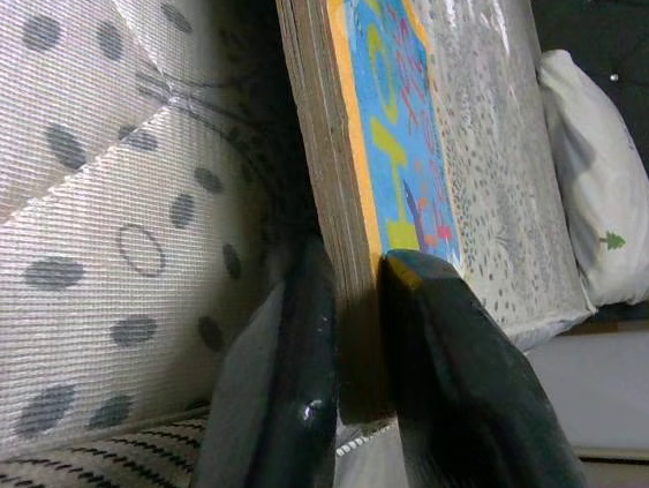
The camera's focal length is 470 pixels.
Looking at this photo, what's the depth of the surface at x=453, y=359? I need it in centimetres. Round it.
Its depth is about 6 cm.
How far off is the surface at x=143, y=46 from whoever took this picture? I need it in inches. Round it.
Maybe 4 in.
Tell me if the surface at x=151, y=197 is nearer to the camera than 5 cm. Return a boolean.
False
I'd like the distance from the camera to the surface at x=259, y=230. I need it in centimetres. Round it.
The camera is 11 cm from the surface at x=259, y=230.
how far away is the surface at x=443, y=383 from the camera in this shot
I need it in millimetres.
It's roughly 62 mm from the lens.
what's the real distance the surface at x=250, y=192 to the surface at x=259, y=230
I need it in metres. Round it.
Roughly 0.01 m.
